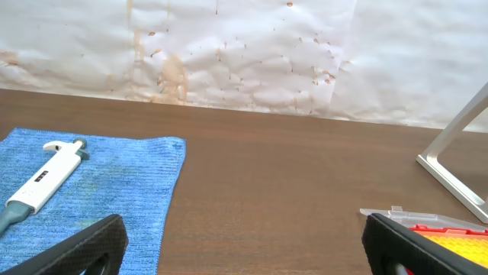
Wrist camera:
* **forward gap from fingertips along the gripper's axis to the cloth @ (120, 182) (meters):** 0.20
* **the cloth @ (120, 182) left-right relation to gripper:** left
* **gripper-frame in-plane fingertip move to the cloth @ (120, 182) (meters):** 0.18 to the left / 0.14 down
